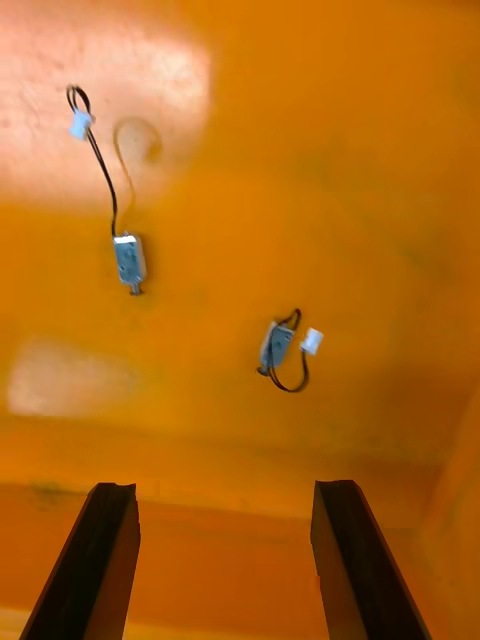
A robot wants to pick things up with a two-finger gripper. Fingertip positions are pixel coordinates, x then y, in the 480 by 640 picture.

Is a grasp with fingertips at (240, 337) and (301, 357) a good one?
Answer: Yes

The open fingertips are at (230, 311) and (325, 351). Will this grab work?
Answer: Yes

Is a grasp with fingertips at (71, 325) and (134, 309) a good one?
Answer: No

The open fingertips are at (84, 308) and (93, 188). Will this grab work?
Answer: No

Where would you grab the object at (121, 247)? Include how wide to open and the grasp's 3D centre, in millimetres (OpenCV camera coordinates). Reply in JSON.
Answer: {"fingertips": [[100, 268], [170, 258]], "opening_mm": 33, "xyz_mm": [-44, -22, 182]}

